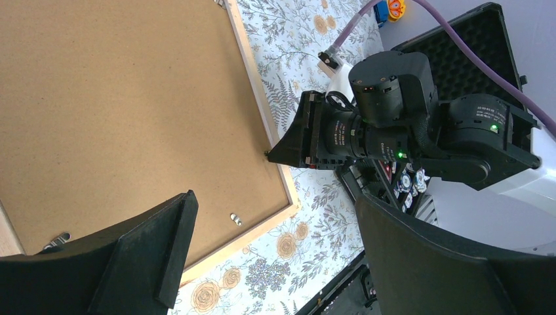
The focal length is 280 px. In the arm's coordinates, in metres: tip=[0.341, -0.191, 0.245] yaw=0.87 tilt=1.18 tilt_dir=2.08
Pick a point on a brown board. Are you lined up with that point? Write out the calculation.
Brown board: pixel (134, 127)
Where the gripper would land if it went straight down: (145, 202)
Error right in the image ≈ -0.020 m
Error up in the image ≈ 0.085 m
Image right, in the arm's axes = (cos(yaw), sin(yaw)) = (cos(0.87), sin(0.87)) = (0.645, 0.764)
Image up, in the arm's axes = (-sin(yaw), cos(yaw)) = (-0.764, 0.645)
Move = error right × image right + error up × image up = -0.020 × (0.645, 0.764) + 0.085 × (-0.764, 0.645) = (-0.078, 0.040) m
New position = tip + move = (0.341, -0.191) + (-0.078, 0.040) = (0.263, -0.151) m
Distance to move = √((-0.078)² + 0.040²) = 0.088 m
Lined up (within 0.02 m)? 0.088 ≥ 0.02, so no
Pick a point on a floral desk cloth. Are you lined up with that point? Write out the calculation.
Floral desk cloth: pixel (273, 275)
Where the gripper would land if it went straight down: (145, 202)
Error right in the image ≈ 0.193 m
Error up in the image ≈ -0.108 m
Image right, in the arm's axes = (cos(yaw), sin(yaw)) = (cos(0.87), sin(0.87)) = (0.645, 0.764)
Image up, in the arm's axes = (-sin(yaw), cos(yaw)) = (-0.764, 0.645)
Move = error right × image right + error up × image up = 0.193 × (0.645, 0.764) + (-0.108) × (-0.764, 0.645) = (0.207, 0.078) m
New position = tip + move = (0.341, -0.191) + (0.207, 0.078) = (0.548, -0.113) m
Distance to move = √(0.207² + 0.078²) = 0.221 m
Lined up (within 0.02 m)? 0.221 ≥ 0.02, so no
